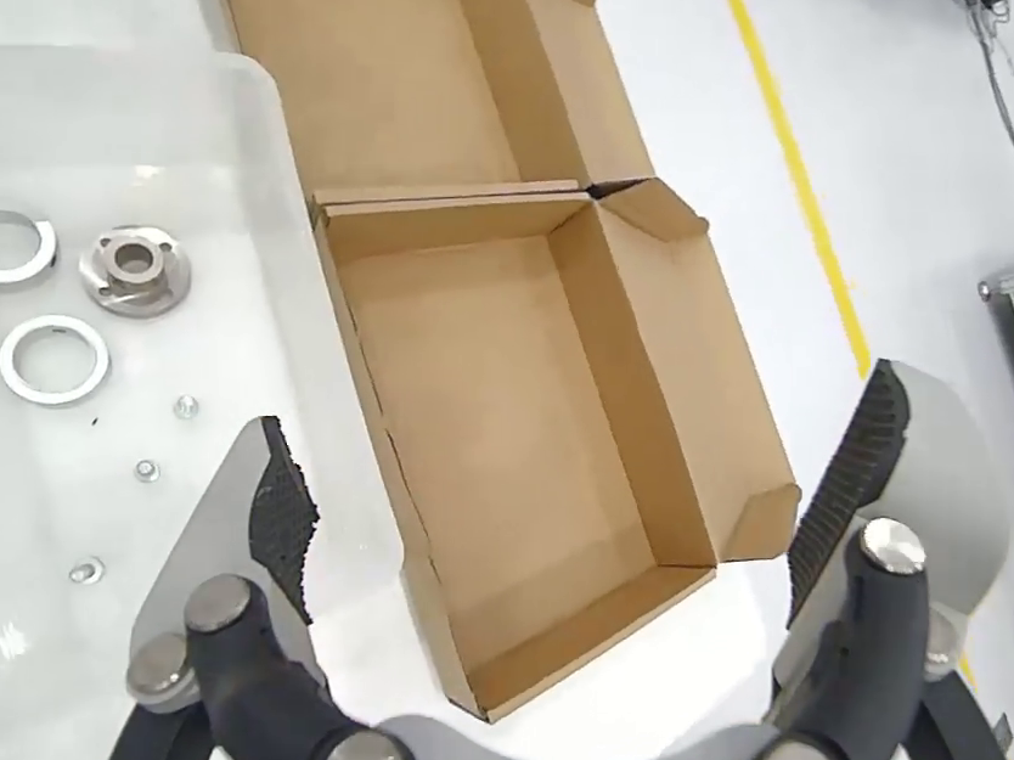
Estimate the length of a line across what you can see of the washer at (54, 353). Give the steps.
Real span ≈ 4.9 cm
Opposite edges: (54, 315), (54, 405)
Span in pixels = 405 − 315 = 90 px
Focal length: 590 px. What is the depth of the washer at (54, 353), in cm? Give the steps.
Depth = focal length × real span / span in pixels = 590 × 4.9 / 90 = 32.1 cm
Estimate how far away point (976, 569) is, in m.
0.08
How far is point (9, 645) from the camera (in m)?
0.28
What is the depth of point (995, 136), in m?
3.25
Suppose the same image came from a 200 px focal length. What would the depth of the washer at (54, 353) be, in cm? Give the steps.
Depth = focal length × real span / span in pixels = 200 × 4.9 / 90 = 10.9 cm
